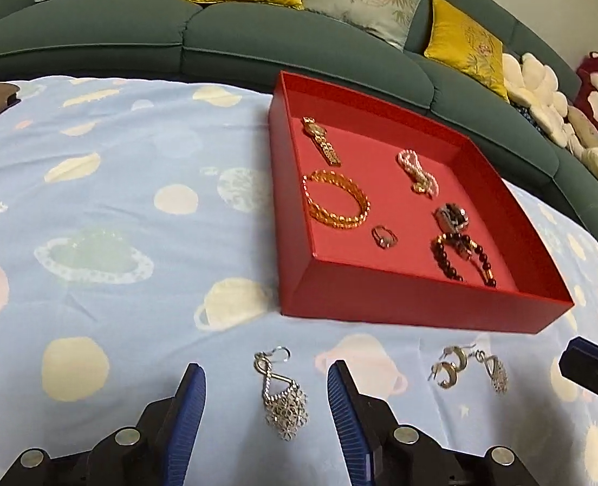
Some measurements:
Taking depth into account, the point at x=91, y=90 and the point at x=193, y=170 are 188 mm apart.
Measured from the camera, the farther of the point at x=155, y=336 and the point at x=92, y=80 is the point at x=92, y=80.
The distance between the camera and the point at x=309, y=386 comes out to 153 mm.
